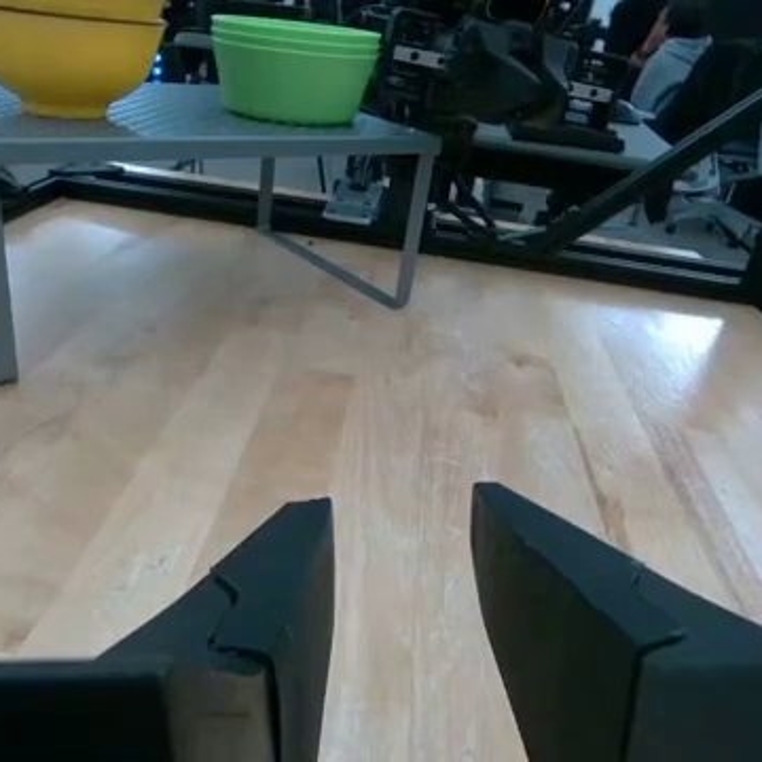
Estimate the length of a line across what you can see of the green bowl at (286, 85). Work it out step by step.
Actual size ≈ 9.6 cm
Edges: (221, 76), (362, 91)
Size in pixels = √((362 - 221)² + (91 - 76)²) = 142 px
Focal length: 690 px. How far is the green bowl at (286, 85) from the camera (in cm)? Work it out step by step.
Distance = focal length · actual size / size in pixels = 690 · 9.6 / 142 = 46.6 cm
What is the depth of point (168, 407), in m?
0.386
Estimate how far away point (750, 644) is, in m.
0.057
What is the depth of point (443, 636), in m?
0.264
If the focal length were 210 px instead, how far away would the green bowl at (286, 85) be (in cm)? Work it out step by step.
Distance = focal length · actual size / size in pixels = 210 · 9.6 / 142 = 14.2 cm
